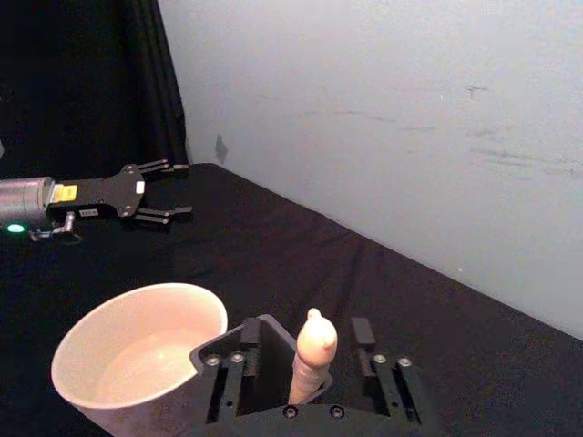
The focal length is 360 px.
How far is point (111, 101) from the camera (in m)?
0.903
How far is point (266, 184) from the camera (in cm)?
74.4
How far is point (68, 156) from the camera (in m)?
0.877
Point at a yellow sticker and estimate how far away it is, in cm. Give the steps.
Pixel: (66, 193)
Endpoints: (53, 193), (76, 194)
Apparent size = sqrt((76 - 53)^2 + (194 - 193)^2) = 23 px
Actual size: about 2.4 cm
Depth = focal length * actual size / apparent size = 360 * 2.4 / 23 = 37.6 cm
